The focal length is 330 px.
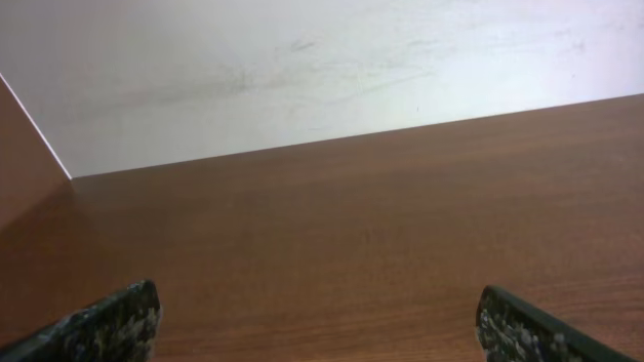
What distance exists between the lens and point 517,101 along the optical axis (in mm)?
590

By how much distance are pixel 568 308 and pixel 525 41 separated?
454 mm

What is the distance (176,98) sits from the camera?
23.61 inches

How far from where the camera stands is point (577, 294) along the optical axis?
269mm

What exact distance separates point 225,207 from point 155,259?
11.5 centimetres

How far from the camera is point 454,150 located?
1.684ft

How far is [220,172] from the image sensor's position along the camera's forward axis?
58.5cm

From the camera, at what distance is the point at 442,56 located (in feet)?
1.821

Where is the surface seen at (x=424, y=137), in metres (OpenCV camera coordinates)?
(0.176, -0.074, 0.571)

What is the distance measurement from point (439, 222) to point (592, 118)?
1.219 feet

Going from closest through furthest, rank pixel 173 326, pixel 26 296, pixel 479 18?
pixel 173 326 → pixel 26 296 → pixel 479 18

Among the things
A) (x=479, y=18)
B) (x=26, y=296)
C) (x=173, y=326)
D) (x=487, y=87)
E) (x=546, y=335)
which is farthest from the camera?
(x=487, y=87)

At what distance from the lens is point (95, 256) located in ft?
1.412

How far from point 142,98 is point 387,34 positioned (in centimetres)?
44.5

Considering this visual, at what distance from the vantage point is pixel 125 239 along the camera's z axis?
0.454 metres

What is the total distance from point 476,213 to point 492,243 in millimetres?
51

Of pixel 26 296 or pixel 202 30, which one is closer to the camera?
pixel 26 296

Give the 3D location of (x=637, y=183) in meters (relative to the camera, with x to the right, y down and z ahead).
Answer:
(0.363, 0.002, 0.376)

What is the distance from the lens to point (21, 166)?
0.593 metres

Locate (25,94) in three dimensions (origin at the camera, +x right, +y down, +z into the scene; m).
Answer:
(-0.537, -0.156, 0.602)

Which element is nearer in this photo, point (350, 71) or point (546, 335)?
point (546, 335)

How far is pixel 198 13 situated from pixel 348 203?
38.8 centimetres

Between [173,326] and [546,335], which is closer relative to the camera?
[546,335]
